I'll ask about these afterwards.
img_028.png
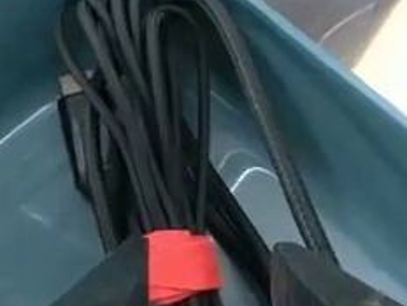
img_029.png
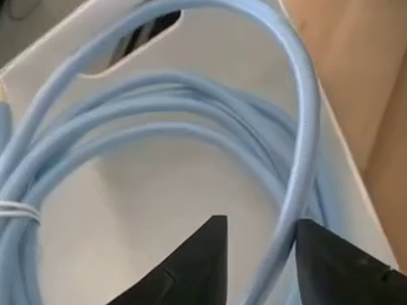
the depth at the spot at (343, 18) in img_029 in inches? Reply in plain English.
7.8 in or so.

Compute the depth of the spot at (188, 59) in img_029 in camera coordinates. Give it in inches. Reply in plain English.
About 7.8 in from the camera.

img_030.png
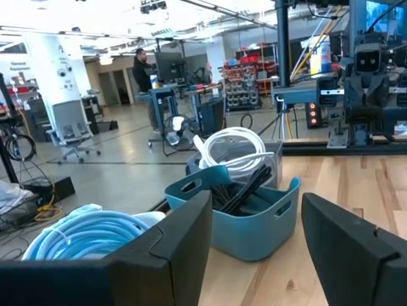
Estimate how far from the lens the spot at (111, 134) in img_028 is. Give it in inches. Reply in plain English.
Looks like 7.2 in.

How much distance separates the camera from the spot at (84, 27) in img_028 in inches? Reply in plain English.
7.4 in from the camera.

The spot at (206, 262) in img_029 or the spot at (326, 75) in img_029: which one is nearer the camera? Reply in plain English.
The spot at (206, 262) in img_029 is in front.

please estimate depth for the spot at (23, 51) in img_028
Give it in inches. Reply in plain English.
The spot at (23, 51) in img_028 sits about 7.7 in away.

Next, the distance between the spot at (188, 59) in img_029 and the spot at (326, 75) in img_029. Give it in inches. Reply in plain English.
They're about 2.7 in apart.

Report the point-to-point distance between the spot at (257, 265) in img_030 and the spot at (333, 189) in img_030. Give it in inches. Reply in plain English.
approx 7.4 in

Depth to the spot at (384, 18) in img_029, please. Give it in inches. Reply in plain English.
Around 7.3 in.

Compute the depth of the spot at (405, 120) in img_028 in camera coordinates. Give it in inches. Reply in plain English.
It's about 6.4 in away.

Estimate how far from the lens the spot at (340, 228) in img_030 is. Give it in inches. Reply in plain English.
2.8 in.

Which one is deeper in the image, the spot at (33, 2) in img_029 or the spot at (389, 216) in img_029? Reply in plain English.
The spot at (33, 2) in img_029, I'd say.

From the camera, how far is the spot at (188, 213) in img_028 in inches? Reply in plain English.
It's roughly 6.8 in from the lens.

